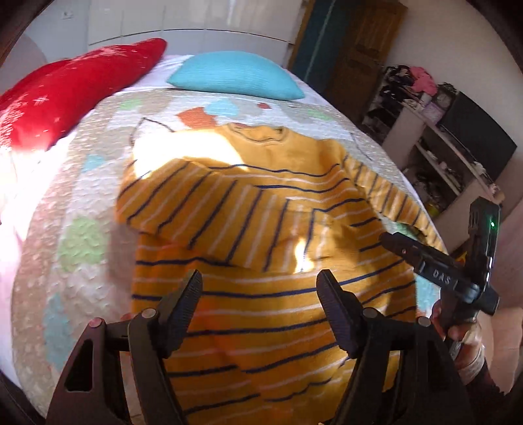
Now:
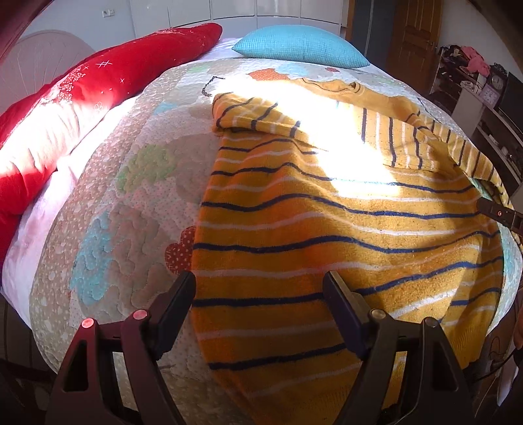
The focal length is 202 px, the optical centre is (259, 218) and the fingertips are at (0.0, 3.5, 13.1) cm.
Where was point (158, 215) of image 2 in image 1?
[100, 301]
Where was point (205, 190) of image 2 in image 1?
[133, 281]
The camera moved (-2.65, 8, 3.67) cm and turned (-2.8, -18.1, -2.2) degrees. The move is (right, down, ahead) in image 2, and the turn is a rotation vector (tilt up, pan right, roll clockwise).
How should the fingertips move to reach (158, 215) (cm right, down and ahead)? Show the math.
Same point in image 1: (100, 301)
Lens distortion: too large to triangulate
Depth: about 17.2 cm
Right of the camera: about -9.5 cm
Down from the camera: about -0.3 cm
From the fingertips = (right, down, depth) - fingertips = (-9.5, -0.3, 17.2) - (0.0, 3.5, 13.1) = (-9.5, -3.8, 4.1) cm
If I closed now, would that point be between the fingertips? no
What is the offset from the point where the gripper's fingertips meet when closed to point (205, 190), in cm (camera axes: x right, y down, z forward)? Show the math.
Same point in image 1: (133, 281)
Lens distortion: too large to triangulate
Depth: about 18.1 cm
Right of the camera: about -5.0 cm
Down from the camera: about -2.6 cm
From the fingertips = (right, down, depth) - fingertips = (-5.0, -2.6, 18.1) - (0.0, 3.5, 13.1) = (-5.0, -6.1, 5.0) cm
If I closed now, would that point be between the fingertips? no
